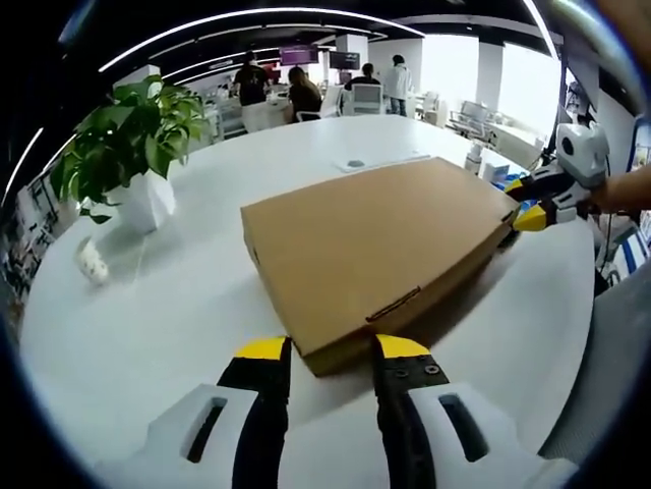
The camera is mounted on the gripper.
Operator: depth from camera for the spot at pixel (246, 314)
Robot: 8.3 in.
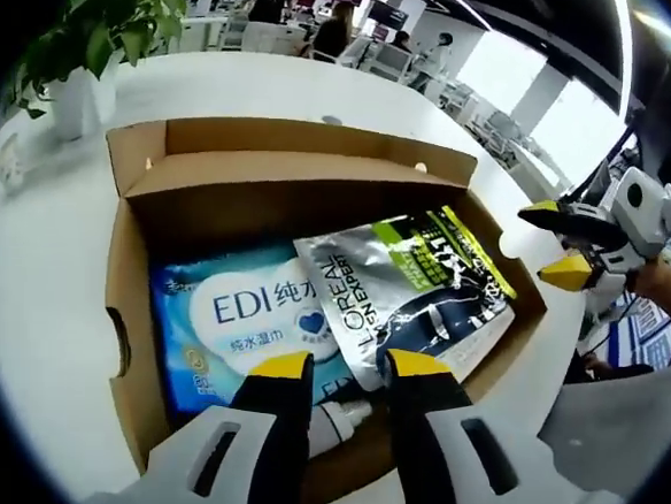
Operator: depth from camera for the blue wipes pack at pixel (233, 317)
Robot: 5.4 in.
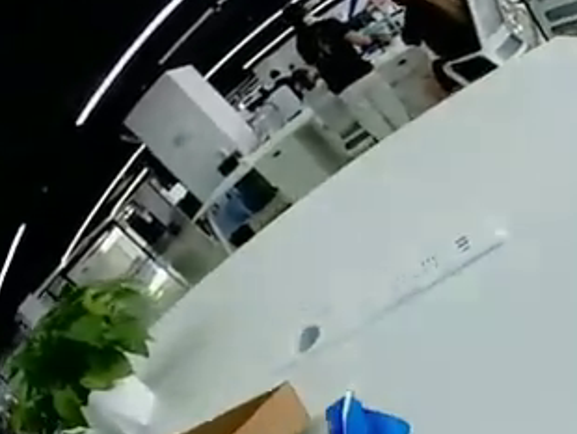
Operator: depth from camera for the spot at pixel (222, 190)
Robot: 145.1 in.
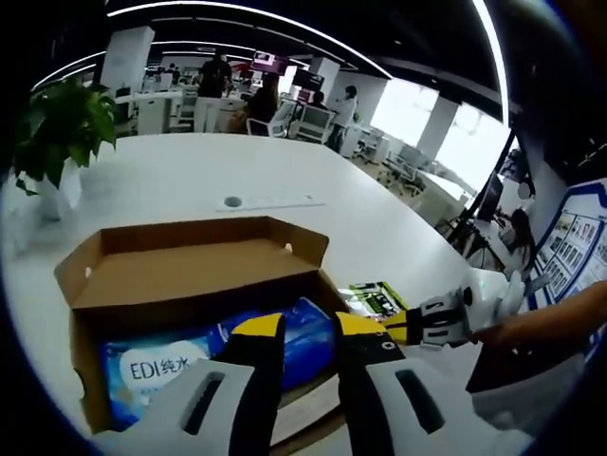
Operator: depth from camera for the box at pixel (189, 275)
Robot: 7.1 in.
